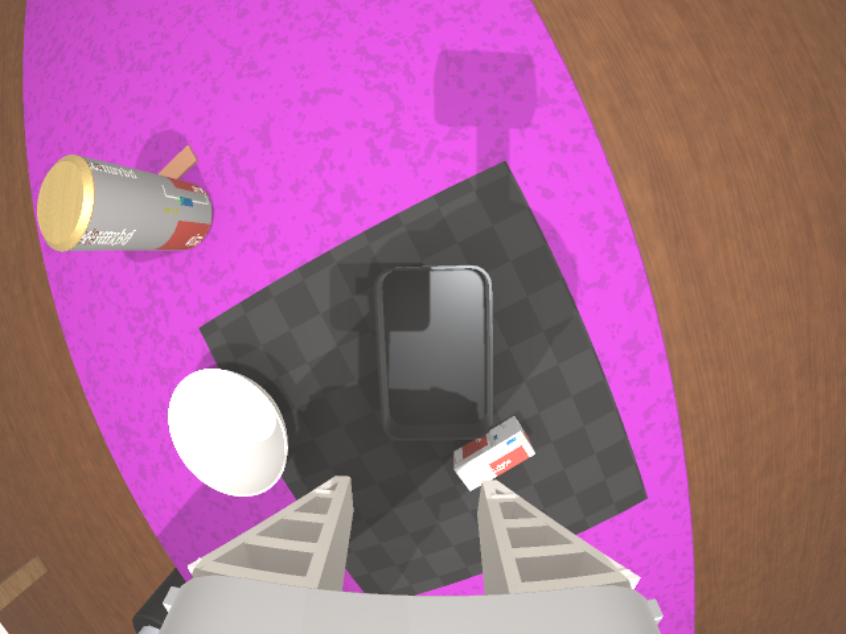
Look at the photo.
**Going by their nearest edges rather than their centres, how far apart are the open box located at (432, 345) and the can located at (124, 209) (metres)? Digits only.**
0.14

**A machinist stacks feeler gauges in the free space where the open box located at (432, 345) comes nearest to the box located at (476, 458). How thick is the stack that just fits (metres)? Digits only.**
0.01

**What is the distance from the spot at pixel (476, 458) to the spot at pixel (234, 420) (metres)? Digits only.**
0.19

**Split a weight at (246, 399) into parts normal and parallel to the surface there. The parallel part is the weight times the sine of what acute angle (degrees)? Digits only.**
0

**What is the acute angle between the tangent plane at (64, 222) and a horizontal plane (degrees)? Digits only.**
0

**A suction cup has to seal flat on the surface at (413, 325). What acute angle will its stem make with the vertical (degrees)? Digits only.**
0

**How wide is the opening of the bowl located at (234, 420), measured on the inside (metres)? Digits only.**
0.09

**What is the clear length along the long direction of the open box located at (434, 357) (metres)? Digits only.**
0.11

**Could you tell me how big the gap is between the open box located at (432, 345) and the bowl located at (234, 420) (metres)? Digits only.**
0.06

